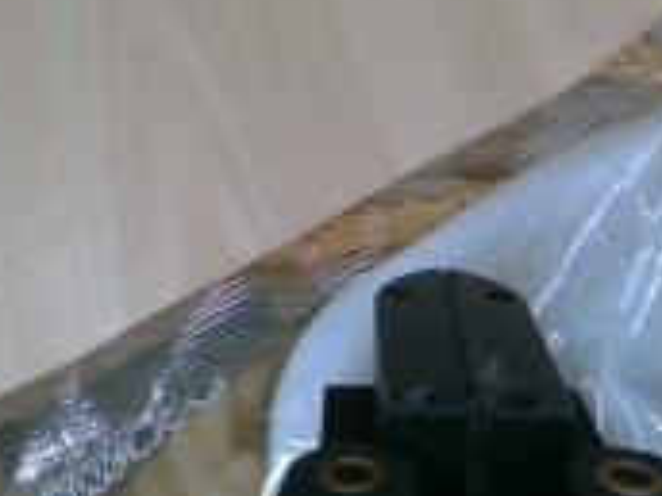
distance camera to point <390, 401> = 0.078 m
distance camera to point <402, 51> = 0.162 m
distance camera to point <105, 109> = 0.163 m
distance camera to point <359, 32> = 0.165 m
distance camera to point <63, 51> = 0.169 m
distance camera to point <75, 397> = 0.131 m
